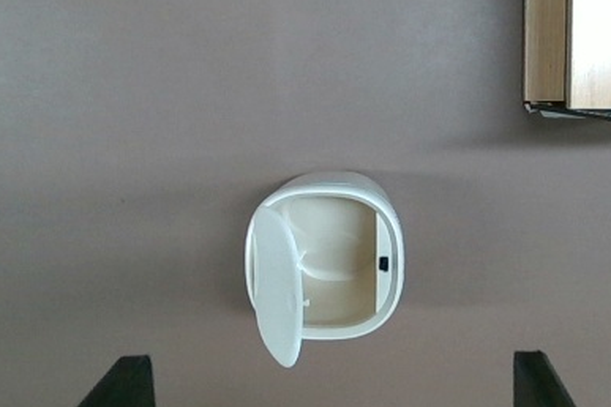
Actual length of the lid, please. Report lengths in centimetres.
11.6

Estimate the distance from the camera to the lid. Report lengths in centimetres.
50.9

